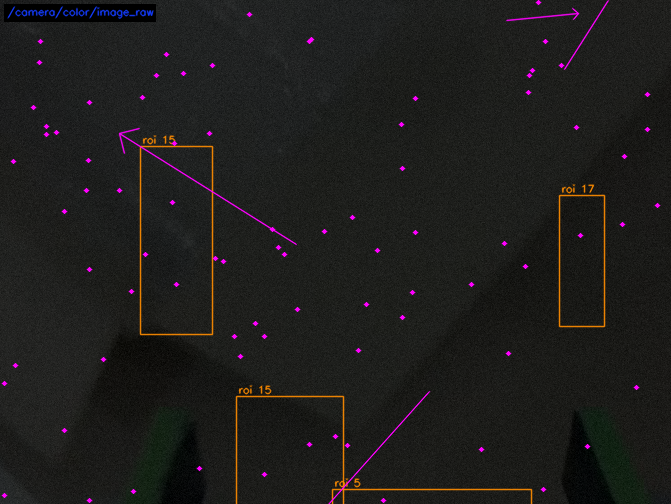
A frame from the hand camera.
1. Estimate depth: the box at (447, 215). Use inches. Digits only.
11.5
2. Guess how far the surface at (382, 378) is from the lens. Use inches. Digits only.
12.4
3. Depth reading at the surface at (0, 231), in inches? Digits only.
10.5
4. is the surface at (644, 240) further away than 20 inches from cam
no
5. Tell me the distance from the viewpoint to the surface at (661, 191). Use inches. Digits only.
13.1
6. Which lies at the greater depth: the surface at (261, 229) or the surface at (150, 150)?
surface at (150, 150)
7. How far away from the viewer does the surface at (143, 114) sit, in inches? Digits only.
14.2
